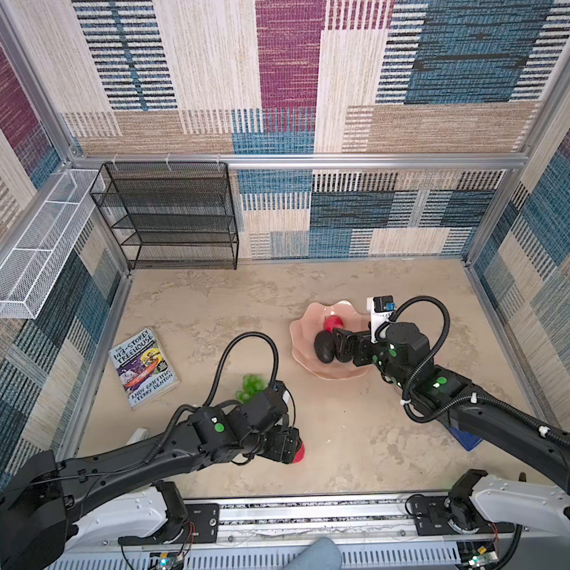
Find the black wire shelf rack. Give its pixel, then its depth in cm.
(164, 215), 112.9 cm
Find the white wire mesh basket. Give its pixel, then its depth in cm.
(20, 286), 71.8 cm
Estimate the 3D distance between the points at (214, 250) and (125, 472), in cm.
85.8
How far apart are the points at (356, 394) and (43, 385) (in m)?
0.756
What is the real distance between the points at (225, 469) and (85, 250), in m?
0.724
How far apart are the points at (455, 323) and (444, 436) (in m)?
0.350
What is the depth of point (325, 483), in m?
0.799
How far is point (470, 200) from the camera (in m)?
1.103
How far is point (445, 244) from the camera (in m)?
1.236
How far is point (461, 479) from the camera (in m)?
0.691
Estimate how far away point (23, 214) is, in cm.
79.0
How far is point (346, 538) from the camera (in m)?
0.734
